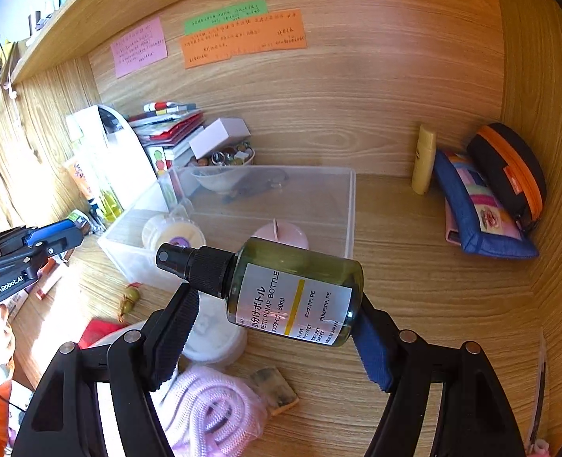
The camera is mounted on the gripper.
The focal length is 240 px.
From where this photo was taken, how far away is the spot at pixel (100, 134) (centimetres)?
24.8 centimetres
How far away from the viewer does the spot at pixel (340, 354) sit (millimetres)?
183 millimetres
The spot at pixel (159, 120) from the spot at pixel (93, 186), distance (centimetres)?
17.2 centimetres
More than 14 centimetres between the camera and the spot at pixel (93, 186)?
yes
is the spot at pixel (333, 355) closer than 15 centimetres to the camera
no
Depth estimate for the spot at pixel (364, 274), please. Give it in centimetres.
24.3 centimetres
